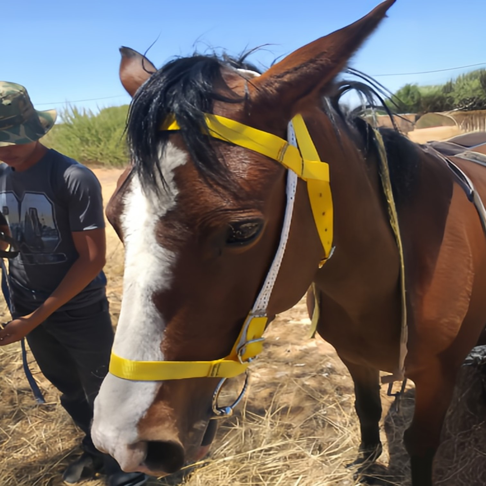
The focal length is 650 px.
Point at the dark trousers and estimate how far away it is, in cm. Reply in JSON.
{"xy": [75, 358], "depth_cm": 341.1}
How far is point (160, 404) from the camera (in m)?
2.02
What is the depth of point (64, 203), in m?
3.15
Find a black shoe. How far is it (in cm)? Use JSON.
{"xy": [80, 469], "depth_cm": 369.2}
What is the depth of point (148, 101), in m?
2.08
